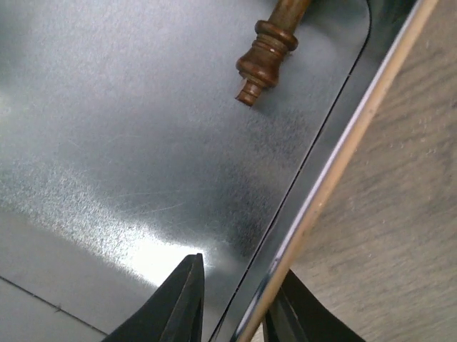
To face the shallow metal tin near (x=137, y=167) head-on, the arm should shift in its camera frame up.
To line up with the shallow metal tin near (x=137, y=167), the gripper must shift left.
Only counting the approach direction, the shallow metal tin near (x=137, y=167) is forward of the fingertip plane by 3 cm.
